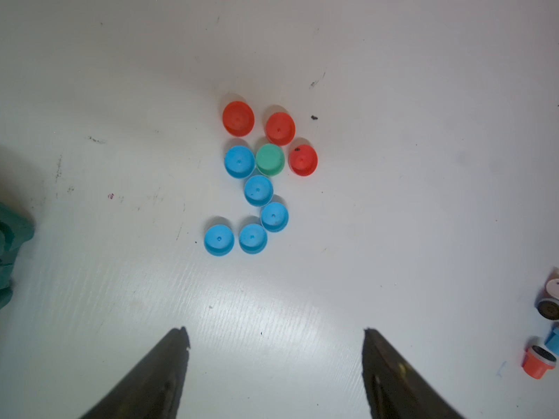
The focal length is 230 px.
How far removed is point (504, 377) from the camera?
33.4cm

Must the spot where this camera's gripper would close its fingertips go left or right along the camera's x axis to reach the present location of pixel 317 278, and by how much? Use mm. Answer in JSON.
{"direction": "right", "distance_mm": 41}

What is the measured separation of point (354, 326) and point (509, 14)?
0.35 metres

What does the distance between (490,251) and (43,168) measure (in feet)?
1.50

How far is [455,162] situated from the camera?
0.26 m

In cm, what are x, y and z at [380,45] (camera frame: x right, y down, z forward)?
(9.5, -14.4, 22.0)

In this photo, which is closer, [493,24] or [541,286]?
[493,24]

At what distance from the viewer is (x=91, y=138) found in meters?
0.17

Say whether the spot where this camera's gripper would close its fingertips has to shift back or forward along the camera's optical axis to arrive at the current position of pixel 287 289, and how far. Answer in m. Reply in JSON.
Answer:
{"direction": "forward", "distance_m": 0.136}

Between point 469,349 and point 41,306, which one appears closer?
point 41,306

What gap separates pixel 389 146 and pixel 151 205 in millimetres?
228

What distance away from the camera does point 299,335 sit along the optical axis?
243 millimetres

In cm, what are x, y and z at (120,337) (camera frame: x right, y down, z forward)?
(-13.6, 10.3, 19.8)

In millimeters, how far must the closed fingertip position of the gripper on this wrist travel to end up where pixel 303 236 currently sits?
137

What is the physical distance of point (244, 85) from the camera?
0.20 metres

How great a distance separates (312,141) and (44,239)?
9.00 inches

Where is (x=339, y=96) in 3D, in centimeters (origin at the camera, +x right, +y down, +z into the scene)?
(5.5, -9.8, 21.7)

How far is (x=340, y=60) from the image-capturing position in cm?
21.2

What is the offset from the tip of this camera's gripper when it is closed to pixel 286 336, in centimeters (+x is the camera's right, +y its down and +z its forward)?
(0.9, 7.1, 14.3)

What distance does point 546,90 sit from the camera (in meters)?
0.28

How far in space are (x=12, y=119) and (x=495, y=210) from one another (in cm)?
46.8

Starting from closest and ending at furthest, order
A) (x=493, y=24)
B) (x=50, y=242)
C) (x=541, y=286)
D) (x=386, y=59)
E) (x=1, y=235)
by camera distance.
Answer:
(x=1, y=235) < (x=50, y=242) < (x=386, y=59) < (x=493, y=24) < (x=541, y=286)

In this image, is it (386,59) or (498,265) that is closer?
(386,59)

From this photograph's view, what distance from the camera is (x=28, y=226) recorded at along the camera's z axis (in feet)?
0.54

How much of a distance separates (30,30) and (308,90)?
20.5 centimetres

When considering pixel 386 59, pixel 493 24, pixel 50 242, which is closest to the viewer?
pixel 50 242

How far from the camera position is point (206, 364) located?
221 mm
